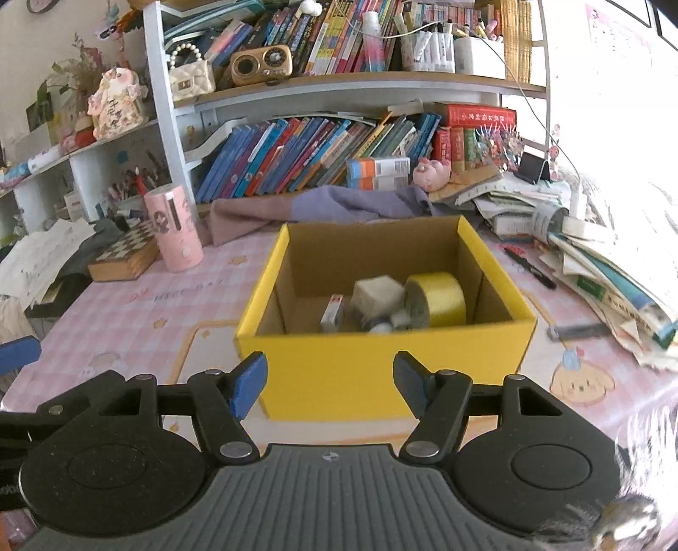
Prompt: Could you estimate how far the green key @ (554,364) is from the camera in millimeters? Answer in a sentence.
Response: This image doesn't seem to have a green key in it.

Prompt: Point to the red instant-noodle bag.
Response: This image doesn't seem to have a red instant-noodle bag in it.

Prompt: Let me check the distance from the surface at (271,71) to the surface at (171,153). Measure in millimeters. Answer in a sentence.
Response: Between the surface at (271,71) and the surface at (171,153), the distance is 304 mm.

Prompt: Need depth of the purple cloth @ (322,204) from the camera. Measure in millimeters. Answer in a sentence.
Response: The depth of the purple cloth @ (322,204) is 670 mm.

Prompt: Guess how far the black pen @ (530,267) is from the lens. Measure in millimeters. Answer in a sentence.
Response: Looking through the camera, the black pen @ (530,267) is about 470 mm away.

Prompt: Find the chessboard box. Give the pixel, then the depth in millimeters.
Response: (127,254), 572 mm

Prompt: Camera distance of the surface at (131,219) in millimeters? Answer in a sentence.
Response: From where the picture was taken, the surface at (131,219) is about 845 mm away.

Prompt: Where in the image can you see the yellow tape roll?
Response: (437,299)

